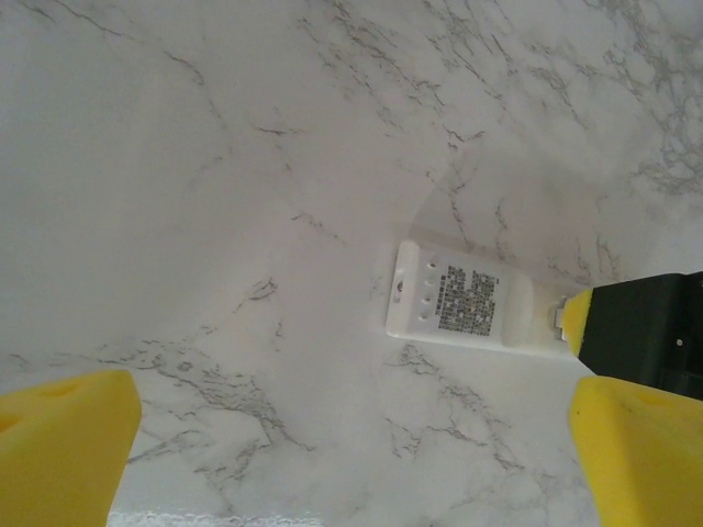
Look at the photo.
additional distance the printed label at <467, 304> beyond the spot at pixel <45, 342>:
3 in
Euclidean the printed label at <467, 304>–the spot at pixel <214, 466>:
6 in
the spot at pixel <166, 313> depth estimate:
7 in
